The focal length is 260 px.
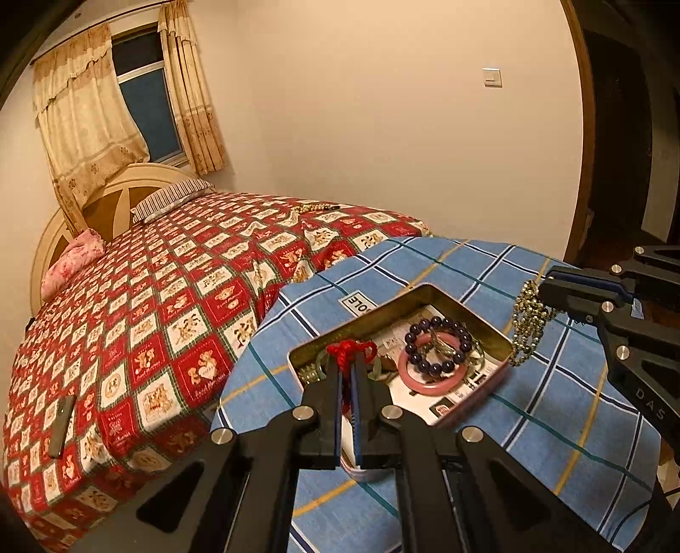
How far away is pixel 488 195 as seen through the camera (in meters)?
1.108

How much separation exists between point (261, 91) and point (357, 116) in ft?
3.560

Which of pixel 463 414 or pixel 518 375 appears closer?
pixel 463 414

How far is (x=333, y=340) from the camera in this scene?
292 millimetres

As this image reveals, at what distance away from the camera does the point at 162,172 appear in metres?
1.505

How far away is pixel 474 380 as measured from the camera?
0.242m

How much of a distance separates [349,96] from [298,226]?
1.226 m

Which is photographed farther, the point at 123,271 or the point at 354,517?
the point at 123,271

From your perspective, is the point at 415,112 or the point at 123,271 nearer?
the point at 123,271

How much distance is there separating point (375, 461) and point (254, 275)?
0.455 m

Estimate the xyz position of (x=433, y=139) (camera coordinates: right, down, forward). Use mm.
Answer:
(471, -796, 1129)

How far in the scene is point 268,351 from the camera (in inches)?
12.57

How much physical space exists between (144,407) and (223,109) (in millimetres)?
2394

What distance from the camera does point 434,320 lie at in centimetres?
29.3

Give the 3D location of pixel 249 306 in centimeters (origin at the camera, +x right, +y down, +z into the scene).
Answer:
(-15.7, 2.2, 42.2)

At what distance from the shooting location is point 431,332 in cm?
27.2

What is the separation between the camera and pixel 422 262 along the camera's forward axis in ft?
1.360
